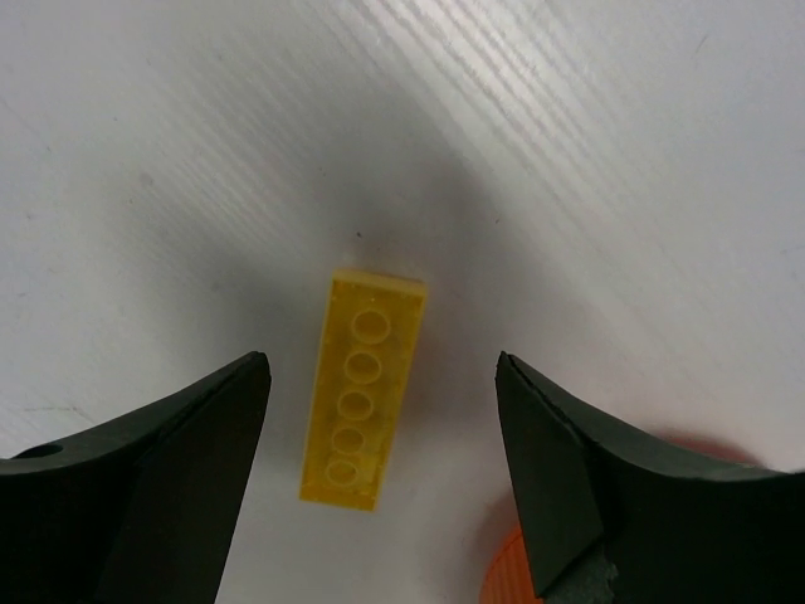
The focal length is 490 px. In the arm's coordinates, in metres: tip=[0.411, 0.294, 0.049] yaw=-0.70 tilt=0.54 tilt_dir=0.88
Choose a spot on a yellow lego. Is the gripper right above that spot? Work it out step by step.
Yellow lego: pixel (370, 332)
Where the gripper would land: (384, 339)
Gap right in the image ≈ -0.005 m
Gap up in the image ≈ 0.001 m
Image right, in the arm's axes = (cos(yaw), sin(yaw)) = (cos(-0.70), sin(-0.70)) = (0.765, -0.644)
Image up, in the arm's axes = (-sin(yaw), cos(yaw)) = (0.644, 0.765)
Move = gap right × image right + gap up × image up = -0.005 × (0.765, -0.644) + 0.001 × (0.644, 0.765) = (-0.003, 0.004) m
Goal = tip + move = (0.411, 0.294) + (-0.003, 0.004) = (0.408, 0.298) m
Distance to move = √((-0.003)² + 0.004²) = 0.005 m
Lined up (within 0.02 m)? 0.005 < 0.02, so yes
